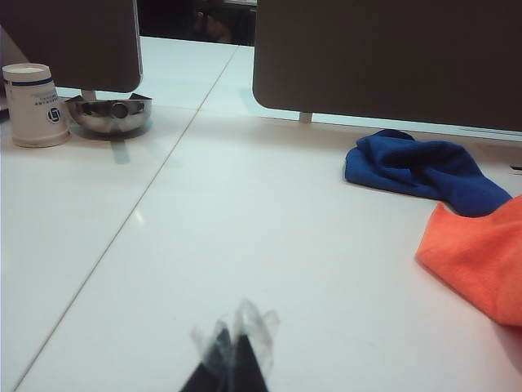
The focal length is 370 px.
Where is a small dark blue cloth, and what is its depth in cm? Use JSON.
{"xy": [388, 161], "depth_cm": 49.0}
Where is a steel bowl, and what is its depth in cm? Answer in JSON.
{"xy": [102, 116], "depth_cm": 52.5}
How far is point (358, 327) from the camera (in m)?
0.287
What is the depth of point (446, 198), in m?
0.460
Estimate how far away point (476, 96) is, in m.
0.645
